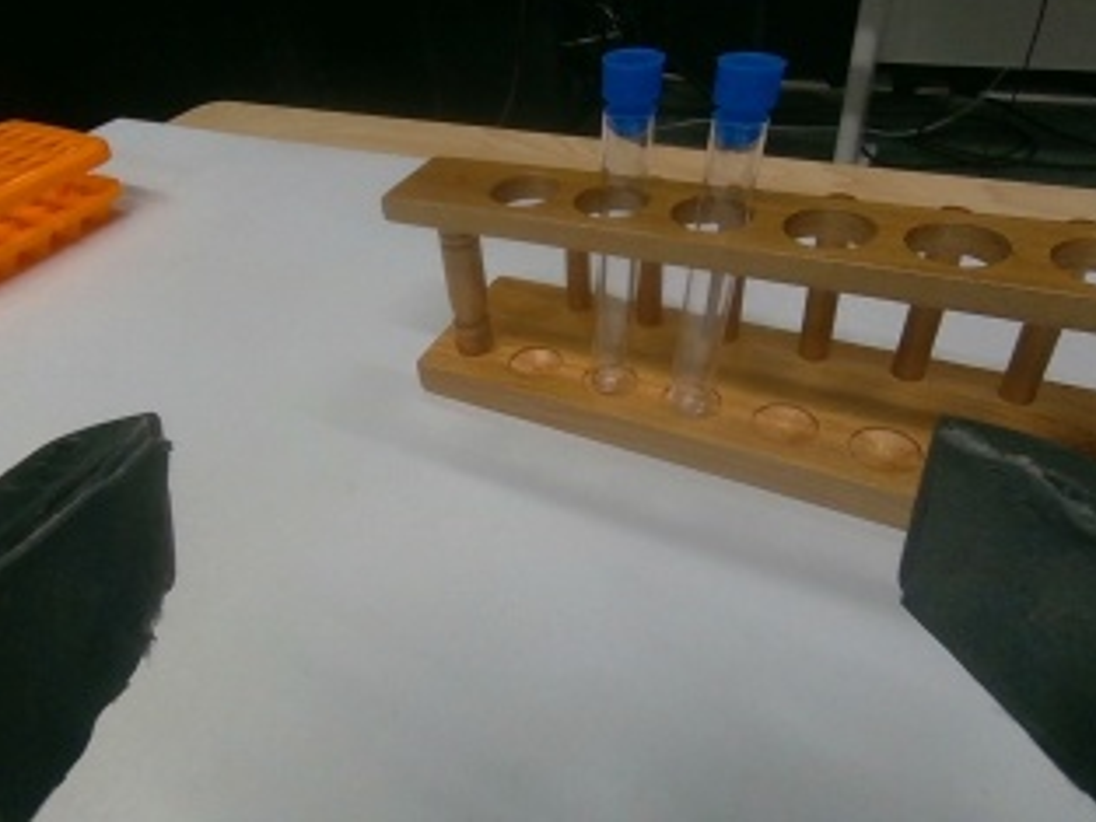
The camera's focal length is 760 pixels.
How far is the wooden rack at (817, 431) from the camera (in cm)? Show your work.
True size ≈ 9.1 cm
Edge pixels: (777, 493), (807, 197)
Size in the image = √((807 − 777)² + (493 − 197)²) = 298 px
Distance = focal length × true size / size in the image = 760 × 9.1 / 298 = 23.2 cm
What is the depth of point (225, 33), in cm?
151.3
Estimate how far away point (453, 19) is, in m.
1.490
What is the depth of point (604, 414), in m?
0.262
